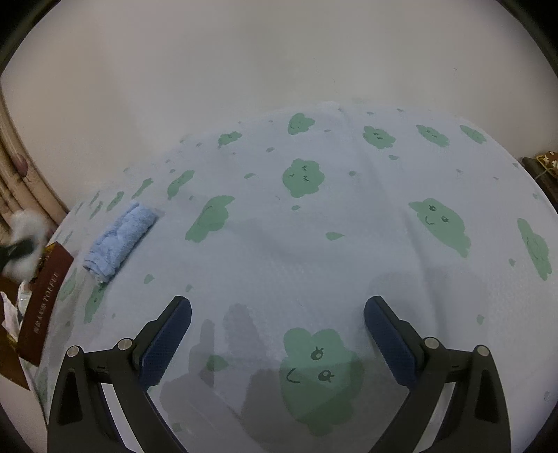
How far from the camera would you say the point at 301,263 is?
147 millimetres

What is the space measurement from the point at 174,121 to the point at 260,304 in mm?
450

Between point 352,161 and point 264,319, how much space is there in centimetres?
18.3

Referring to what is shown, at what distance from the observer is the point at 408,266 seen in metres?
0.12

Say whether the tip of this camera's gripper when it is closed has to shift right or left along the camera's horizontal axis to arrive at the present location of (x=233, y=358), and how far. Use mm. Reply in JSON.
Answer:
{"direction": "left", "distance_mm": 28}

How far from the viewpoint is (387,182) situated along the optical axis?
0.594 feet

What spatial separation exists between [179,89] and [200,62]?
73 mm

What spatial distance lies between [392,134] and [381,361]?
273 millimetres

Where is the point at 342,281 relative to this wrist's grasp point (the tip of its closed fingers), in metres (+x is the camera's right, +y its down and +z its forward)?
(0.039, -0.008, 0.001)

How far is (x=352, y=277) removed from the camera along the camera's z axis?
5.12 inches

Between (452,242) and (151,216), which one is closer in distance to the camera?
(452,242)

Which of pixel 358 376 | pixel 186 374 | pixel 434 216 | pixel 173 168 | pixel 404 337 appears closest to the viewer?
pixel 404 337

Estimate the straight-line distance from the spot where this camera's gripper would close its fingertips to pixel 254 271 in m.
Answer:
0.03

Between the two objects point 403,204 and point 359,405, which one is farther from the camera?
point 403,204

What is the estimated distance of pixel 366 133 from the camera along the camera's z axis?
25.3 cm

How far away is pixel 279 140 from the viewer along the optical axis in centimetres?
28.8

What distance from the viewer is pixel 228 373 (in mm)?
107

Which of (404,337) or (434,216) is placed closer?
(404,337)

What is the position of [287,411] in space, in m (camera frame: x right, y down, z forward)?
(0.005, 0.092, 0.085)

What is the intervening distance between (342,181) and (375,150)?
7.7cm

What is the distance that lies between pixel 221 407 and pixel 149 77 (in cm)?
53.5

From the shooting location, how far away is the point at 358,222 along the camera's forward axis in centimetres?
15.9

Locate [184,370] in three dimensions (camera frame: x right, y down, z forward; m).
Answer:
(-0.062, 0.088, 0.111)

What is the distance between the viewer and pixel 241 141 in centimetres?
32.0

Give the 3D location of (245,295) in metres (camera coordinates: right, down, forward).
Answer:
(-0.023, 0.040, 0.141)

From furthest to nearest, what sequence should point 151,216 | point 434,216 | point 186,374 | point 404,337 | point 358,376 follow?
point 151,216
point 434,216
point 186,374
point 358,376
point 404,337

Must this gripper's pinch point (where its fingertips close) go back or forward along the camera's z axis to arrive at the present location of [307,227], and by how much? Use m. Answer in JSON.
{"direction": "forward", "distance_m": 0.039}
